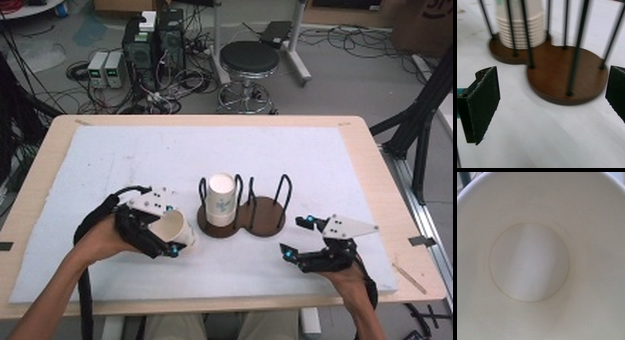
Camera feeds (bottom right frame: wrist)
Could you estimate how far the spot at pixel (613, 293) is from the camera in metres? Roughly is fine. 0.09
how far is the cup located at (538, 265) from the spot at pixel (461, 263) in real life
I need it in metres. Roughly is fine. 0.05
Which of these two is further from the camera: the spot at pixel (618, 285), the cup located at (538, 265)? cup located at (538, 265)
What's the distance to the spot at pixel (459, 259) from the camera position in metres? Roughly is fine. 0.08
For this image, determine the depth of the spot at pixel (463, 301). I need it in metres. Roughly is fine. 0.08
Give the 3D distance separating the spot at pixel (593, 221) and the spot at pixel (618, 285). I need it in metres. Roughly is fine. 0.03
